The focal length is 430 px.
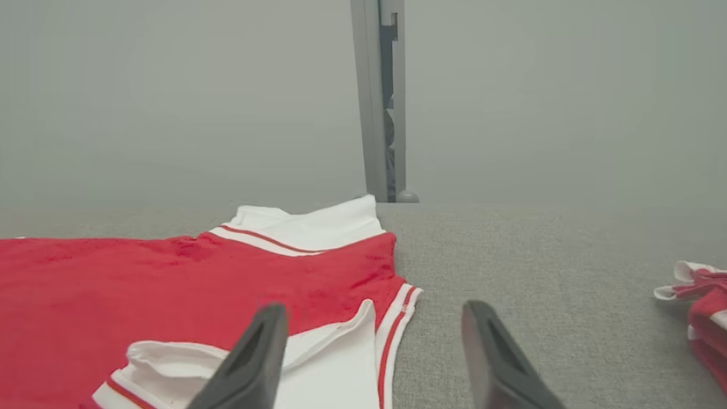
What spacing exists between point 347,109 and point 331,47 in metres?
0.086

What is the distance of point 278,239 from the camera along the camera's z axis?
1.110ft

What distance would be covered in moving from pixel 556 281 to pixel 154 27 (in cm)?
65.9

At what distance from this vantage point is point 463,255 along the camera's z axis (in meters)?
0.325

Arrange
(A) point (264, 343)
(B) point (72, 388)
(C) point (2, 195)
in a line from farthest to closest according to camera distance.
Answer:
(C) point (2, 195) → (B) point (72, 388) → (A) point (264, 343)

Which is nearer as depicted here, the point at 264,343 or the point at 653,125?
the point at 264,343

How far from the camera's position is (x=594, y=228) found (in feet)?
1.182

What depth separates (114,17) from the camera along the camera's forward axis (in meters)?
0.679

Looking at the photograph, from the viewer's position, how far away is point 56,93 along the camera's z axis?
0.747 metres

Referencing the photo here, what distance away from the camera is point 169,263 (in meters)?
0.331

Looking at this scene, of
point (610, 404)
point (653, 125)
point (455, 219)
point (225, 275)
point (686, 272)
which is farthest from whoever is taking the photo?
point (653, 125)

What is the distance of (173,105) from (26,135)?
302 mm

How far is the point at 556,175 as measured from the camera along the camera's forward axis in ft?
2.256

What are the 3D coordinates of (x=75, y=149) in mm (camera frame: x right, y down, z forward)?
(-508, -96, 789)

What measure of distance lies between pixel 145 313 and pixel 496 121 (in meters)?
0.554

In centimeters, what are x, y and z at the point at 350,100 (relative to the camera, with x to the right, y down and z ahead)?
(-2.0, -15.2, 68.2)

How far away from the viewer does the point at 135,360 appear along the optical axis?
0.679 ft

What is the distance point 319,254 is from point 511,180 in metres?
0.475

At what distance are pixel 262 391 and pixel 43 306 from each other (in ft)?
0.941

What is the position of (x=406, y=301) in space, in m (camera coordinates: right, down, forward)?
(0.026, 0.060, 0.263)

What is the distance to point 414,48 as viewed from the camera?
0.646 m

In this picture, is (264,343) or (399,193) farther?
(399,193)

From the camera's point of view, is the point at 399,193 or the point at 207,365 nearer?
the point at 207,365
